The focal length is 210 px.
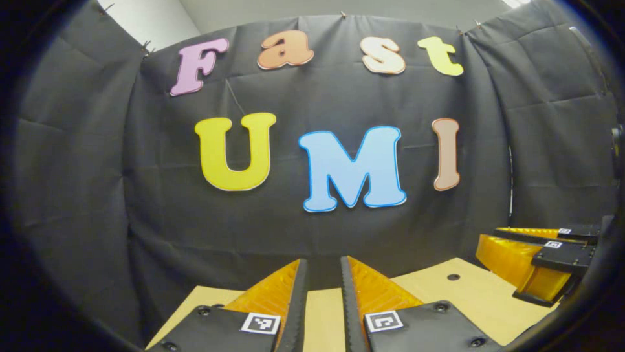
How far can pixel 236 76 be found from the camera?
2.269ft

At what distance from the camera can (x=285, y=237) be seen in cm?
68.1

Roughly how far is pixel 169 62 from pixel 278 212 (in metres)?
0.99

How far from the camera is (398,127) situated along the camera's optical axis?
691mm

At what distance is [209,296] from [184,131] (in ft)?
2.35

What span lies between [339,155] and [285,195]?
238 millimetres

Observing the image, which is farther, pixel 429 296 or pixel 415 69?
pixel 415 69

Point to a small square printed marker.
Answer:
[260,322]

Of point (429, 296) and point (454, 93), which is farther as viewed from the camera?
point (454, 93)

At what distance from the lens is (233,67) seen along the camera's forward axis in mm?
692

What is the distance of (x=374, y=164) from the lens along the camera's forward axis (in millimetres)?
682

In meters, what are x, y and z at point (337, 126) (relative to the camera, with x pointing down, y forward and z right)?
(-0.195, 0.690, 0.086)

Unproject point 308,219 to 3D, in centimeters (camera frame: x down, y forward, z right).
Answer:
(16.9, 68.3, -1.3)

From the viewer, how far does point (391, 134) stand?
0.68 metres

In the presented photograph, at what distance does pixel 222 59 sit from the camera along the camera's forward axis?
693 mm

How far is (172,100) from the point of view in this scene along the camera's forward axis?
0.69 m

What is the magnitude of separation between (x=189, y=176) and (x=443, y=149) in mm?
989
